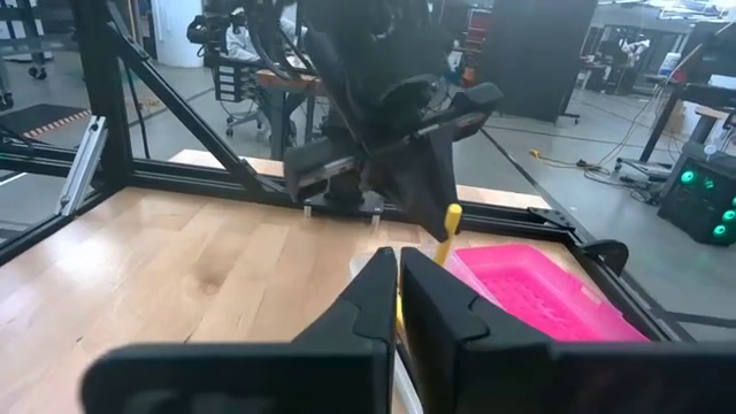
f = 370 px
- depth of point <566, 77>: 487 centimetres.
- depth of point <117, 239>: 46 centimetres.
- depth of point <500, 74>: 496 centimetres.
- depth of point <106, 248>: 44 centimetres.
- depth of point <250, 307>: 39 centimetres.
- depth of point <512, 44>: 480 centimetres.
